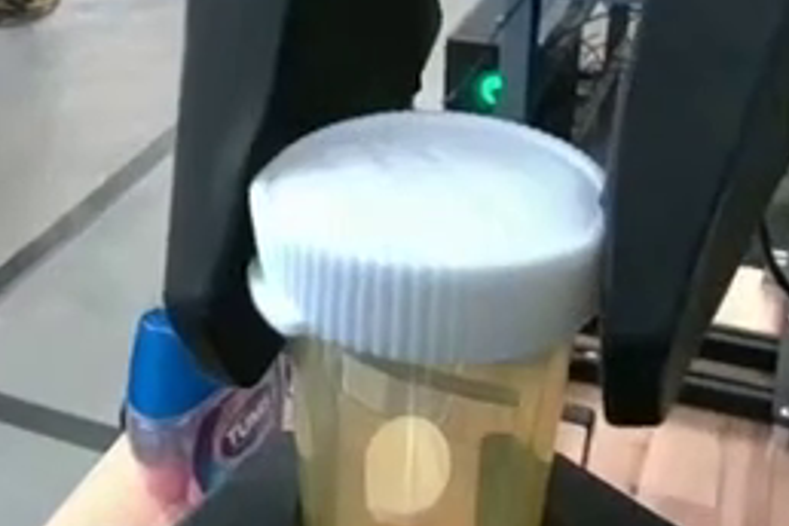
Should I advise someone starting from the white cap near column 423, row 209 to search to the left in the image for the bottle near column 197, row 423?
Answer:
yes
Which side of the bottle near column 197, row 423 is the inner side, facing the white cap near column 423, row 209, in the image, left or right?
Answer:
right
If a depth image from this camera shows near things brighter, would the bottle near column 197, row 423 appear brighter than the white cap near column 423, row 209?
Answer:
no
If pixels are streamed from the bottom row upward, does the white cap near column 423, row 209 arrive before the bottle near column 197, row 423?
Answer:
no
